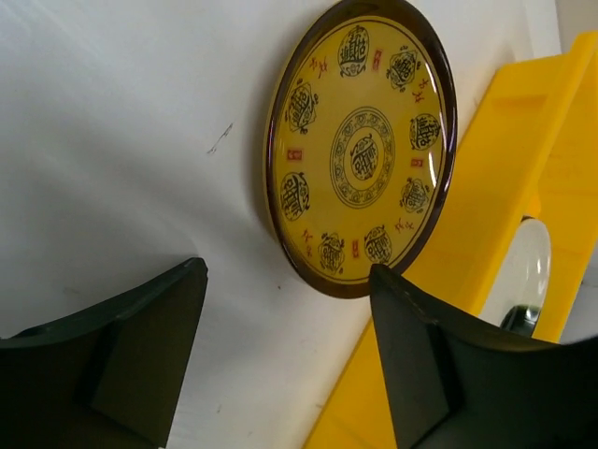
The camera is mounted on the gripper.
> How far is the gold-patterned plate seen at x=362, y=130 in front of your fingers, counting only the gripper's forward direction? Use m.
~0.082 metres
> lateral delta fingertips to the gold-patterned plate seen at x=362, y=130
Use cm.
right by 3.9 centimetres
